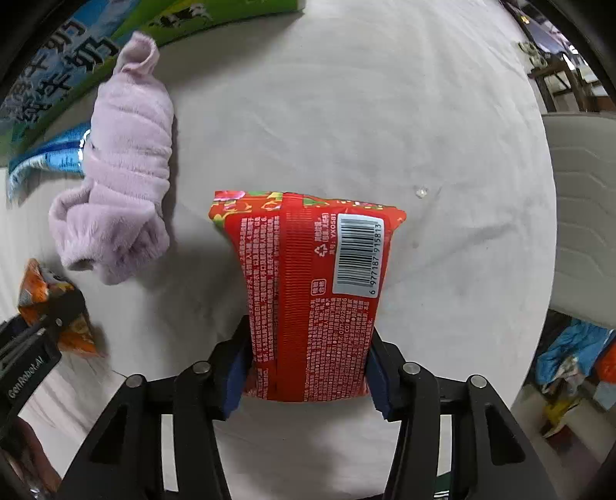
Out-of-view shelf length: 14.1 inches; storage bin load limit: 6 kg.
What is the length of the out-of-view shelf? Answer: The out-of-view shelf is 14.1 inches long.
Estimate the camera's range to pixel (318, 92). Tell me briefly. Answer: 3.5 inches or so.
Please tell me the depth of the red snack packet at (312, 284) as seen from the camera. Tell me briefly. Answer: The depth is 3.1 inches.
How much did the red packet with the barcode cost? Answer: Can't tell from the photo.
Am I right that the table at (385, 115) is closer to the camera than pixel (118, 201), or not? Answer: no
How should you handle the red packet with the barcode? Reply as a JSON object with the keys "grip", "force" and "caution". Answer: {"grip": "close the jaws evenly on both sides of the packet", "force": "gentle", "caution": "avoid squeezing hard, which could crush the contents or burst the packet"}
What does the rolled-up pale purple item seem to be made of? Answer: It seems to be made of soft, fuzzy fabric.
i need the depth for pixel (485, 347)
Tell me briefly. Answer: Roughly 4.1 inches.
